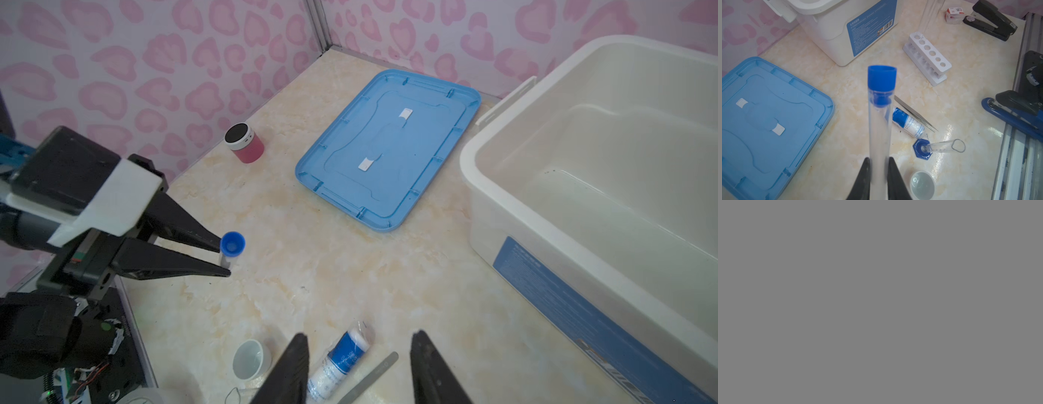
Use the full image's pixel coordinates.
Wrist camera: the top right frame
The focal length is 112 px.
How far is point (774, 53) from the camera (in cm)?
37.0
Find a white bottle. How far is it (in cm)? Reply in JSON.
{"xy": [907, 121], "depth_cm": 24.9}
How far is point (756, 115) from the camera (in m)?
0.285
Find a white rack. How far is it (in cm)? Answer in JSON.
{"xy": [928, 55], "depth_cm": 29.4}
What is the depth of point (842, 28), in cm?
24.5
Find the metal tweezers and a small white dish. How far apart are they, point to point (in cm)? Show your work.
Metal tweezers: pixel (914, 113), depth: about 27.9 cm
Small white dish: pixel (922, 185), depth: about 21.9 cm
Difference across the image: about 12.4 cm
Depth difference = 27.9 - 21.9 = 6.0 cm
Total distance = sqrt(difference across the image^2 + depth difference^2) = sqrt(12.4^2 + 6.0^2) = 13.8 cm
